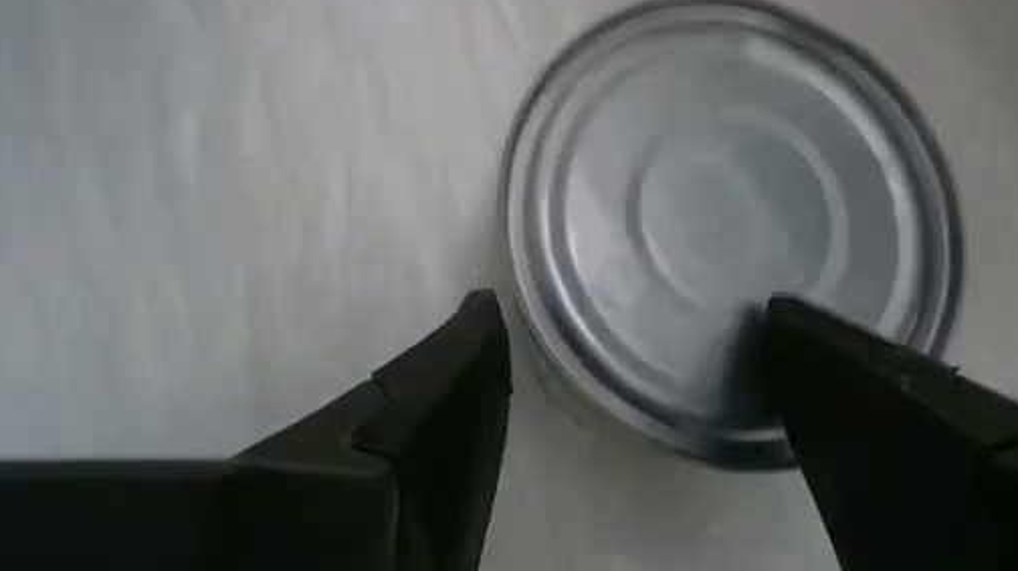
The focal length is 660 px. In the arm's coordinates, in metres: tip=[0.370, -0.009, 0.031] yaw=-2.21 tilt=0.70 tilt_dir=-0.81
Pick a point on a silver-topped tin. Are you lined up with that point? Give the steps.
Silver-topped tin: at (734, 218)
Spot straight below the gripper: (651, 323)
Offset right in the image ≈ 0.016 m
Offset up in the image ≈ 0.019 m
Image right, in the arm's axes = (cos(yaw), sin(yaw)) = (cos(-2.21), sin(-2.21)) = (-0.597, -0.803)
Image up, in the arm's axes = (-sin(yaw), cos(yaw)) = (0.803, -0.597)
Move = offset right × image right + offset up × image up = 0.016 × (-0.597, -0.803) + 0.019 × (0.803, -0.597) = (0.006, -0.024) m
New position = tip + move = (0.370, -0.009) + (0.006, -0.024) = (0.376, -0.033) m
Distance to move = √(0.006² + (-0.024)²) = 0.025 m
Lined up (within 0.02 m)? 0.025 ≥ 0.02, so no
